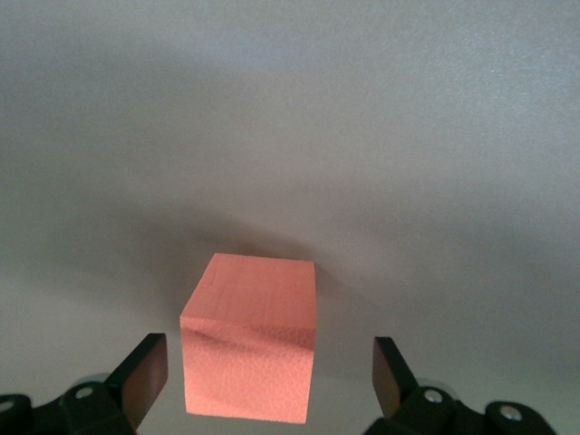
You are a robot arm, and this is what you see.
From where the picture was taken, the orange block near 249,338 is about 14.3 cm away.
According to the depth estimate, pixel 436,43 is 15.5 cm from the camera.
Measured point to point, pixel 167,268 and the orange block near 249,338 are 9.0 cm apart.
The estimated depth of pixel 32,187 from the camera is 19.2 cm.
